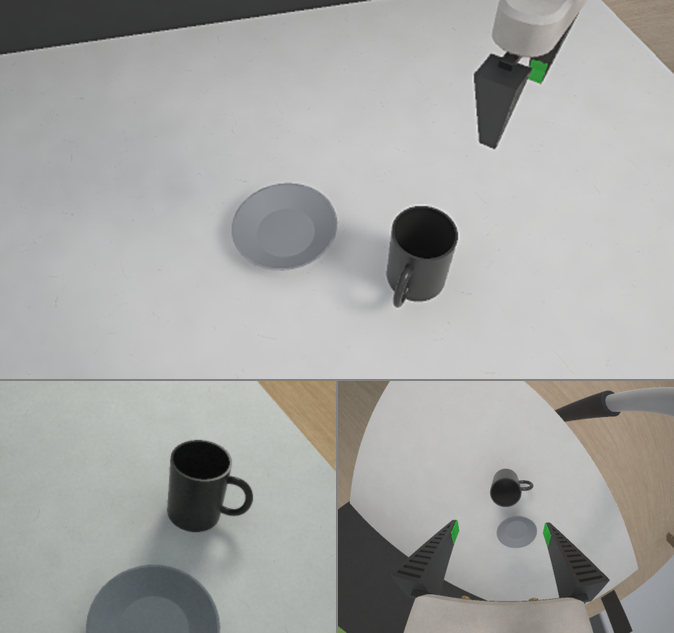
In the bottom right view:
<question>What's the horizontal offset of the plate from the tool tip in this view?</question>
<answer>0.047 metres right</answer>
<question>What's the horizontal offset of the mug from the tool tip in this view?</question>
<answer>0.013 metres right</answer>
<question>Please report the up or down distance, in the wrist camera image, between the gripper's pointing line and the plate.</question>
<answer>0.248 metres down</answer>
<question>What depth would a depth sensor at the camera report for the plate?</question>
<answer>approx. 0.526 metres</answer>
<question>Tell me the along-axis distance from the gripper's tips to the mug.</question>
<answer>approx. 0.304 metres</answer>
